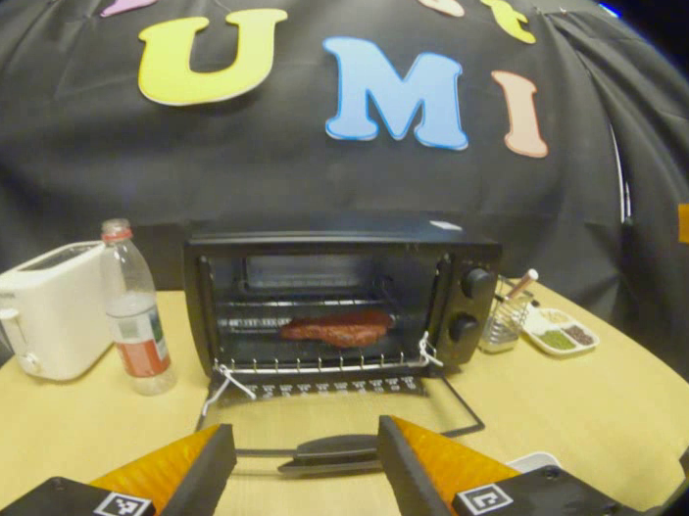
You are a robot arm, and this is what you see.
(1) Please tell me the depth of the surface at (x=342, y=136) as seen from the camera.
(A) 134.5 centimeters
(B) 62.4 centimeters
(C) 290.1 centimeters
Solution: B
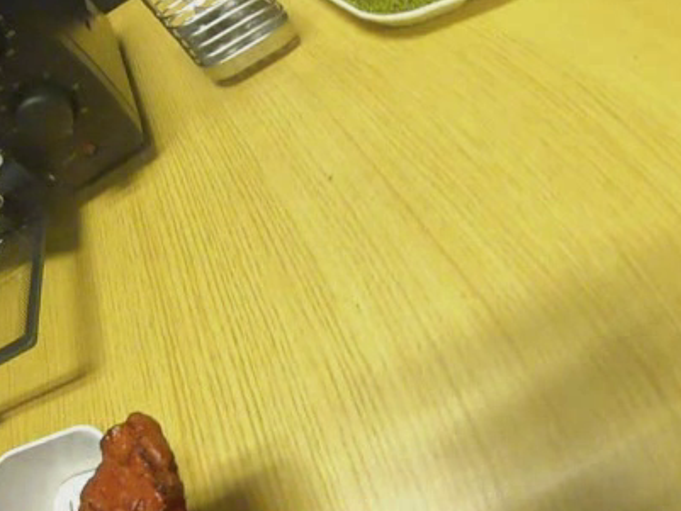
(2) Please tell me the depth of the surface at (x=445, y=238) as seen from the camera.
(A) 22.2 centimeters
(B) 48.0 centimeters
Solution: A
